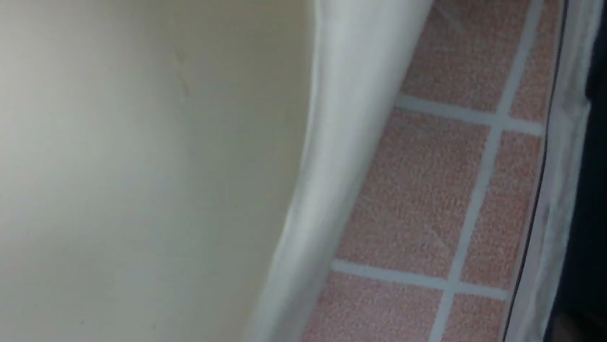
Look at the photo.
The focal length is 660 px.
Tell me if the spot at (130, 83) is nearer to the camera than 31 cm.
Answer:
yes
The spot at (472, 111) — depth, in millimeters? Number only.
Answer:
146
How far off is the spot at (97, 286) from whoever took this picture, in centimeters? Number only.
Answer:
13.8
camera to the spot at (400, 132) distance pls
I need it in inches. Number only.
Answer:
5.8
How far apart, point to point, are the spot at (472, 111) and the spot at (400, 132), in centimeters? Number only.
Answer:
1.7
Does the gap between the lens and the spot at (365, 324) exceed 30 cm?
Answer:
no
